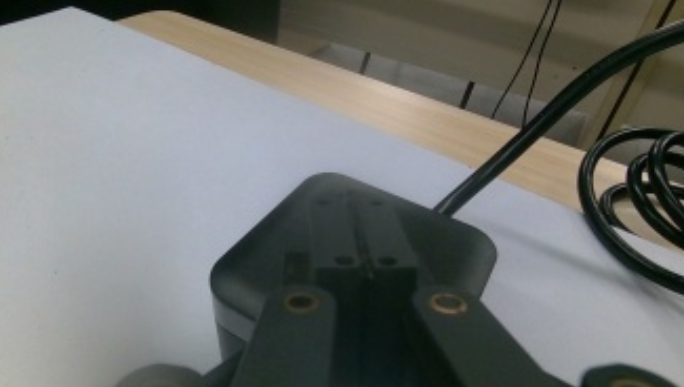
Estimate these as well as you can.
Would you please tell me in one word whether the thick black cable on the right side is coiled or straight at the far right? Coiled
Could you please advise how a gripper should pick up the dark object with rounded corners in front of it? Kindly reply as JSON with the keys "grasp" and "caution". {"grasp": "Close the fingers on two opposite sides of the body, if they open wide enough", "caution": "Avoid pulling or snagging the attached cable"}
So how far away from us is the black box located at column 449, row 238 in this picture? 4.6 in
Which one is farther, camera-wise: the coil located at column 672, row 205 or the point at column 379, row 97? The point at column 379, row 97
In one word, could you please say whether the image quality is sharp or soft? Soft
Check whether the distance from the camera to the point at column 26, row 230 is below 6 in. No
